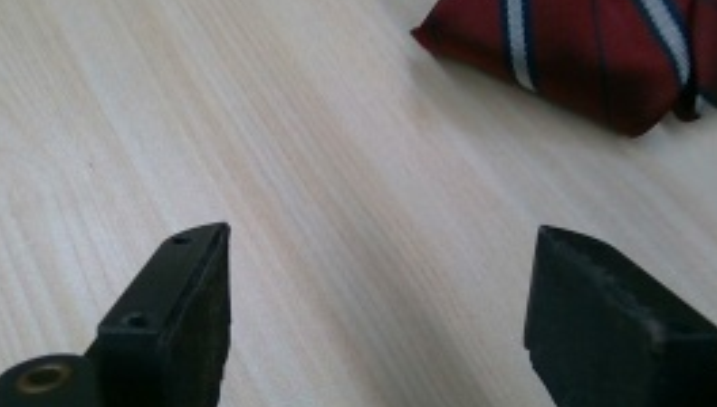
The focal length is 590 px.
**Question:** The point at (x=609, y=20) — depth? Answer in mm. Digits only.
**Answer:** 146

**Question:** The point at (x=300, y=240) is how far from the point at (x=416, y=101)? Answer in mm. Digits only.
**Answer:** 52

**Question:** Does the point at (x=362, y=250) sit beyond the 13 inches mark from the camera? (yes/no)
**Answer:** no

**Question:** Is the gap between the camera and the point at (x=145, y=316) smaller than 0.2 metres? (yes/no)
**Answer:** yes

